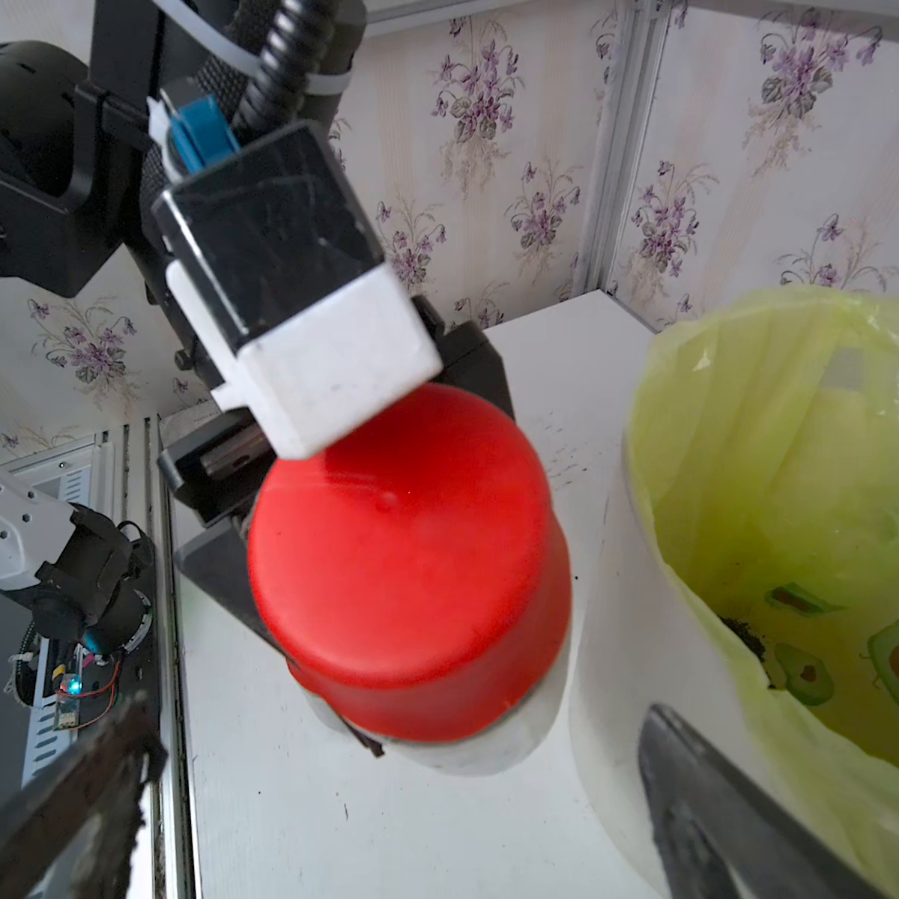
The red lid at (x=407, y=541) sideways from the fingers: how far? (in mm) Leave out the unit. Count left as positive.
=> -4
Please tell me how far I should go up or down in the gripper's own frame to center on the red lid at (x=407, y=541). (in mm) Leave out the unit. Use signs: + is up.
=> 29
how far in front of the tool tip is the red lid at (x=407, y=541), along the approach
(in mm) Leave out the unit.
=> 17
